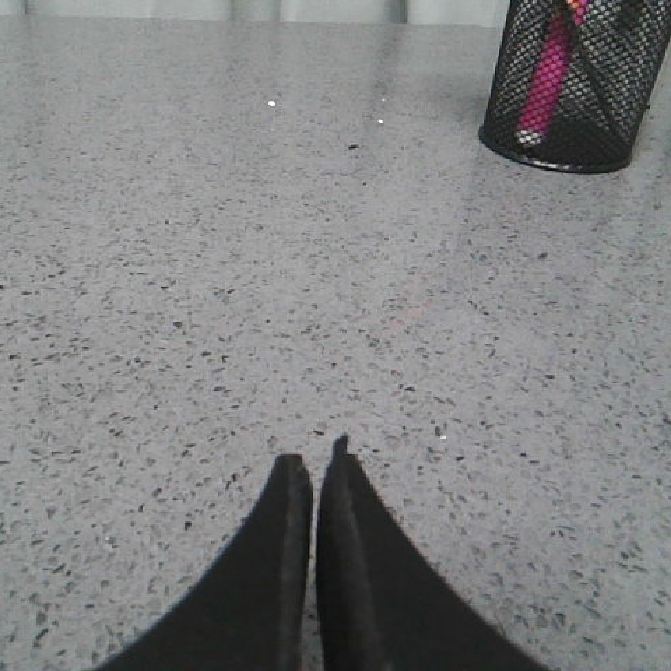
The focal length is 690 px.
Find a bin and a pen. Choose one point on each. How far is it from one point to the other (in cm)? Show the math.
Bin: pixel (576, 84), depth ≈ 32.3 cm
Pen: pixel (548, 77), depth ≈ 32.9 cm
Offset across the image ≈ 1.2 cm
Depth offset = 32.9 - 32.3 = 0.6 cm
Straight-line distance = √(offset across the image² + depth offset²) = √(1.2² + 0.6²) = 1.3 cm
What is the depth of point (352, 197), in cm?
30.5
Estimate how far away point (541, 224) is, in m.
0.295
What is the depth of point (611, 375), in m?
0.214
